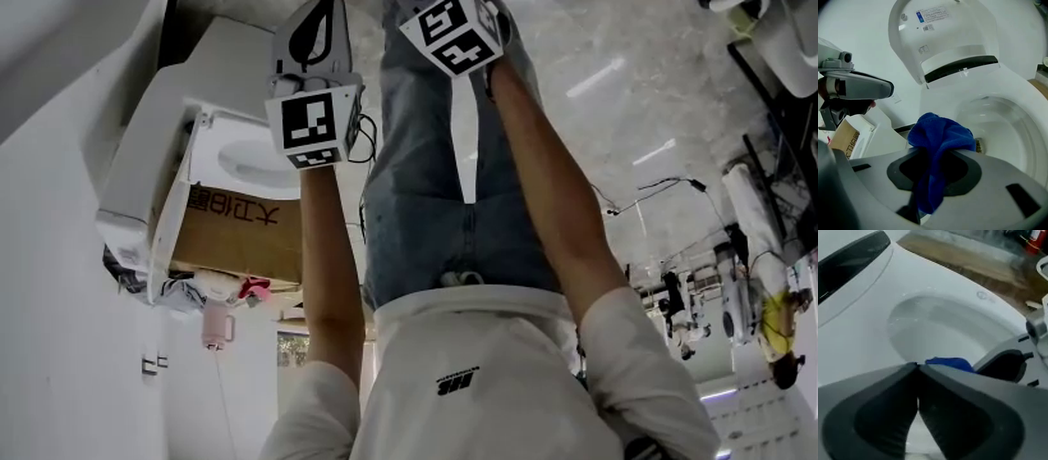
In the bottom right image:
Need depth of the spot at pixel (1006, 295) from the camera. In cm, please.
110.8

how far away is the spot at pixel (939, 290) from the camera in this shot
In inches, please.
15.3

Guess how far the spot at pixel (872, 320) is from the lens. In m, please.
0.259

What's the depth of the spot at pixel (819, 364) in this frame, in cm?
17.8

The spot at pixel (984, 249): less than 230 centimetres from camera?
yes

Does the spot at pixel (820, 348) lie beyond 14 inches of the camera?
no

